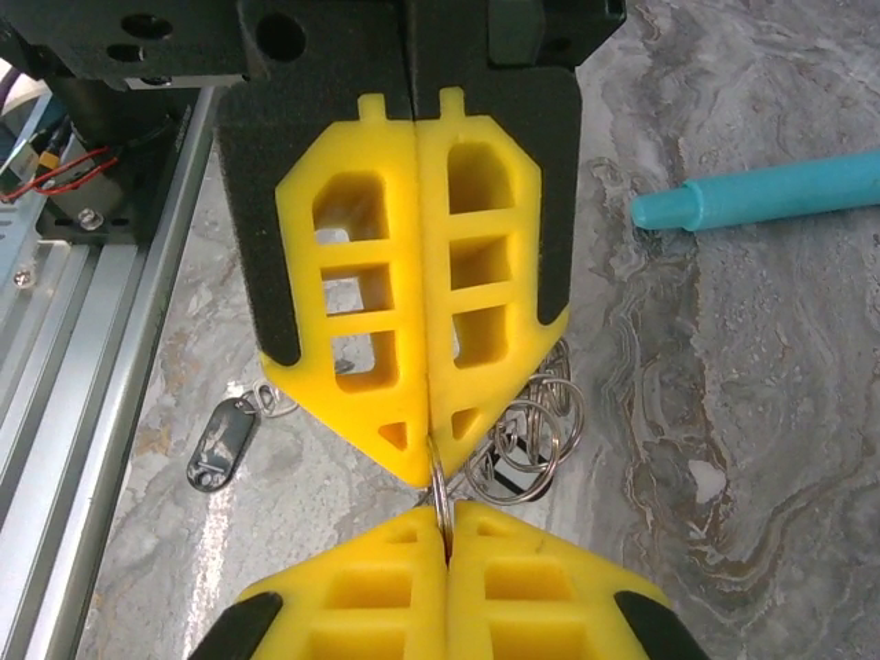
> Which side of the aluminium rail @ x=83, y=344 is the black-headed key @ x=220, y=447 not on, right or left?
Left
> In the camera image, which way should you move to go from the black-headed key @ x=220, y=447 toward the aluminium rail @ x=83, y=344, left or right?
Left
